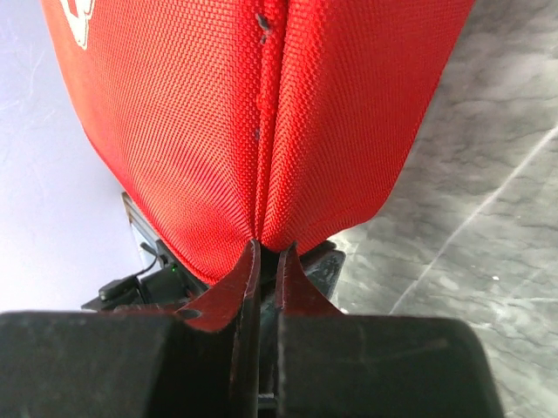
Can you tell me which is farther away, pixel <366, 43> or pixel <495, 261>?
pixel <495, 261>
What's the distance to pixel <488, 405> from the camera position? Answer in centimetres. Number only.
2.9
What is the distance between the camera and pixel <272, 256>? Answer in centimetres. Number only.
12.3
